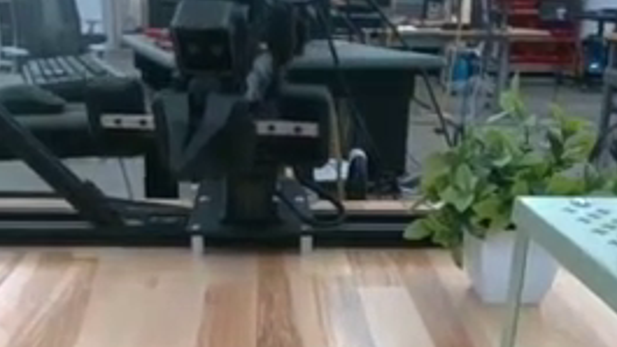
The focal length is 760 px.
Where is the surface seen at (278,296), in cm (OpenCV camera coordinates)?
(-2.6, 10.6, 64.4)

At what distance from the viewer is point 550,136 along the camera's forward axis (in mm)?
617

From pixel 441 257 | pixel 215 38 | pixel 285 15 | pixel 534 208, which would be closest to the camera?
pixel 534 208

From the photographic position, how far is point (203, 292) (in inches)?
25.43

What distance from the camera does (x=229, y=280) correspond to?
680mm

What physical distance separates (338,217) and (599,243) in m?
0.510

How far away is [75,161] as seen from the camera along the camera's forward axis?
3.576ft

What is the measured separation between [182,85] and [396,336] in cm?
25.3

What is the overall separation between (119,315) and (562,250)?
389 mm

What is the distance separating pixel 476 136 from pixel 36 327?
37.5 cm

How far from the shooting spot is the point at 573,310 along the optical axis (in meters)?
0.626

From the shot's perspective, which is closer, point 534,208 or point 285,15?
point 534,208

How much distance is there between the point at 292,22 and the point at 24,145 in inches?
11.17

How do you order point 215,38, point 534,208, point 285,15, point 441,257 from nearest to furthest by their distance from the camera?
1. point 534,208
2. point 215,38
3. point 285,15
4. point 441,257

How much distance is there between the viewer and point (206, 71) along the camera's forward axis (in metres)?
0.591

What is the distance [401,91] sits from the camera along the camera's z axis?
1.317 m

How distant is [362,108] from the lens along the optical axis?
1287mm

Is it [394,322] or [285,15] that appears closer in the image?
[394,322]

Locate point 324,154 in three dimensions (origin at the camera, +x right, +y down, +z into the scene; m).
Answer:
(0.012, -0.013, 0.596)

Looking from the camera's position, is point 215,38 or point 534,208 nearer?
point 534,208

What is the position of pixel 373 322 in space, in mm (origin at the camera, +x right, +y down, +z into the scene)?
(51, 118, 594)

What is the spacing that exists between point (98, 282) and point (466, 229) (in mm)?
321

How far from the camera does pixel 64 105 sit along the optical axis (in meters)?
1.101
